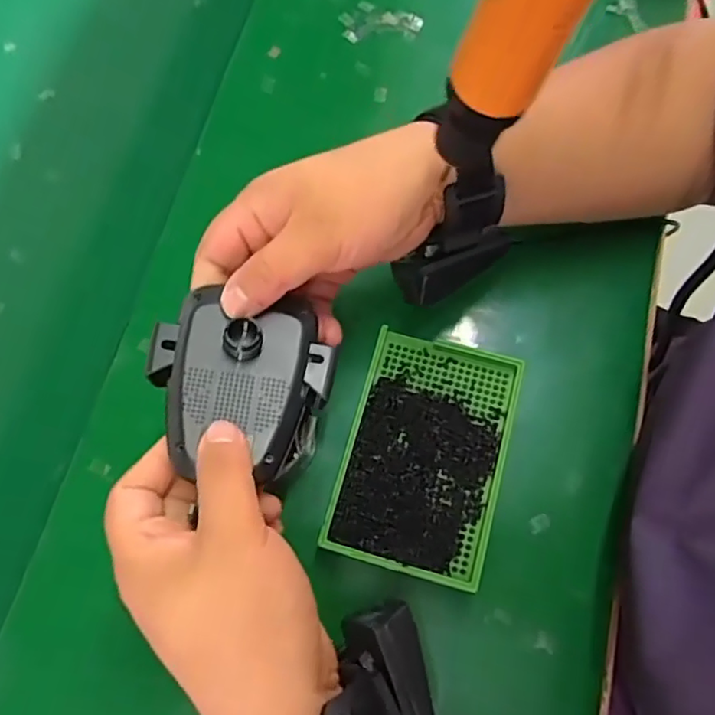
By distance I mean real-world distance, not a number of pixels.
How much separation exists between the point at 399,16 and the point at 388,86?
66mm

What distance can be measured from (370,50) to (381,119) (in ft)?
0.20

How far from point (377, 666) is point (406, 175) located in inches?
8.88

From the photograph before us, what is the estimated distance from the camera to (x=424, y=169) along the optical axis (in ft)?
0.97

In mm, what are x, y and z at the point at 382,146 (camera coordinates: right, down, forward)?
(13, -106, 307)

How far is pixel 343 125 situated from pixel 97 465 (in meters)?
0.30

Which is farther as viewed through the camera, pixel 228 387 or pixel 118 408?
pixel 118 408

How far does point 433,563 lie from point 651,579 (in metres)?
0.11

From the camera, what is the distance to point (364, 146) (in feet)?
1.01

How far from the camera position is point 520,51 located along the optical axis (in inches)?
7.71

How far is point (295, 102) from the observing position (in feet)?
1.52

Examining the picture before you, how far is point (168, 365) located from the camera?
29.7 centimetres

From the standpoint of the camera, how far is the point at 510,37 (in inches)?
7.53

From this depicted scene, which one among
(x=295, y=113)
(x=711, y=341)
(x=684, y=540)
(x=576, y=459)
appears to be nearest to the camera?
(x=684, y=540)

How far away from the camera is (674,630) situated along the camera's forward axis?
0.27 meters

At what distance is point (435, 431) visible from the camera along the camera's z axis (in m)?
0.35

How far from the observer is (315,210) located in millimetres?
286

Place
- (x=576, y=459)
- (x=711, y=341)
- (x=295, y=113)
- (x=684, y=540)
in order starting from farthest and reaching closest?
(x=295, y=113), (x=576, y=459), (x=711, y=341), (x=684, y=540)

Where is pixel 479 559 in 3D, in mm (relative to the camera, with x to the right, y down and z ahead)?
(68, 112, 337)

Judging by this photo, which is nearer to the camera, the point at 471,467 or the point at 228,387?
the point at 228,387

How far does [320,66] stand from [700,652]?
1.451 feet

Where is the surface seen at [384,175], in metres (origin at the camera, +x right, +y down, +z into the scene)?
(0.013, -0.088, 0.296)

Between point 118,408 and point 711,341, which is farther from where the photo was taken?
point 118,408
